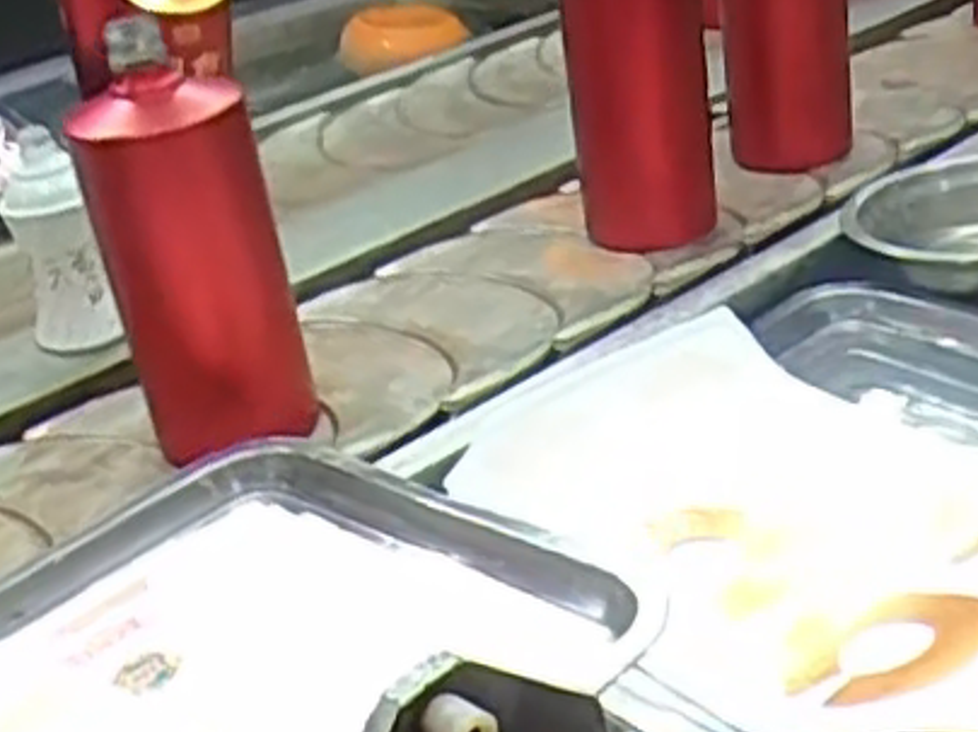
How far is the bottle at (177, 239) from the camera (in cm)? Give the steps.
Endpoints: (126, 14), (243, 444)
True span ≈ 22.0 cm
Span in the image = sqrt((243 - 126)^2 + (444 - 14)^2) = 446 px
Focal length ≈ 1420 px
Depth = focal length * true span / span in the image = 1420 * 22.0 / 446 = 70.0 cm
